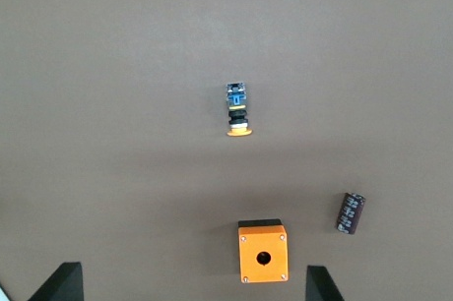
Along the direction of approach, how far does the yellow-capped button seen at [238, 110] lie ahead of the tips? About 42.4 cm
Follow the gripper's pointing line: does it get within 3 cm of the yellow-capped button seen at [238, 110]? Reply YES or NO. NO
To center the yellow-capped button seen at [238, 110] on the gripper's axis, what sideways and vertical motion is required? Right: 3.9 cm and up: 5.0 cm
